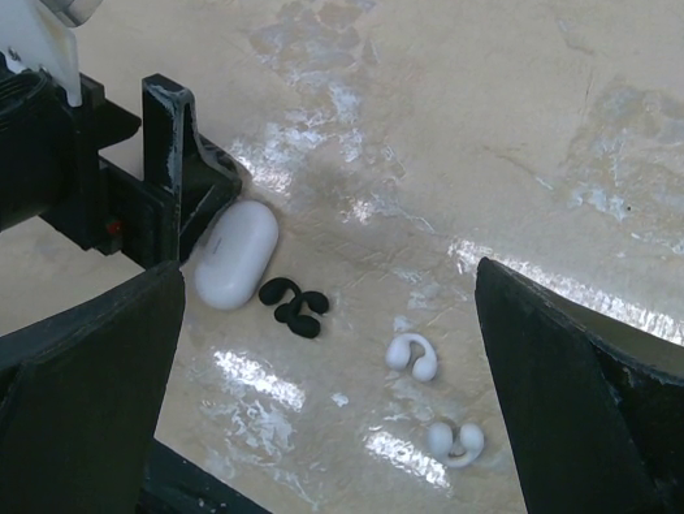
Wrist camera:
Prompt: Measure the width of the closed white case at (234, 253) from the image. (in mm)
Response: About 40 mm.

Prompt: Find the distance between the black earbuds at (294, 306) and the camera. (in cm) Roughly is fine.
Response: About 29 cm.

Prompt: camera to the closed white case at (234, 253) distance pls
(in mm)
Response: About 298 mm.

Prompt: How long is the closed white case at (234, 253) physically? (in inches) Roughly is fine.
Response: About 3 in.

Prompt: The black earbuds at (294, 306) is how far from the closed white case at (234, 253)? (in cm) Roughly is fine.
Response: About 5 cm.

